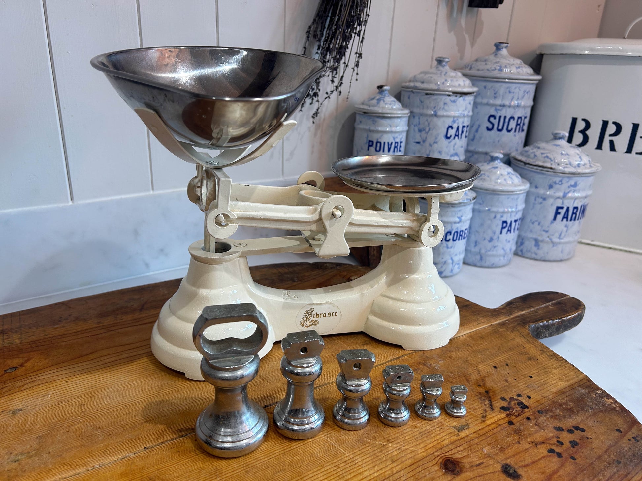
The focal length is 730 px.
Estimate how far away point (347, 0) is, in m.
0.967
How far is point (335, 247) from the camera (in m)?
0.728
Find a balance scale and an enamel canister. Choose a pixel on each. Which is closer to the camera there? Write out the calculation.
Balance scale: at (322, 216), depth ≈ 71.2 cm
Enamel canister: at (553, 197), depth ≈ 112.4 cm
Depths: 71.2 < 112.4
Answer: balance scale
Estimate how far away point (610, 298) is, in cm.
104.7
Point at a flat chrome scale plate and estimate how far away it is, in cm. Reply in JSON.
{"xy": [405, 174], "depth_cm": 81.1}
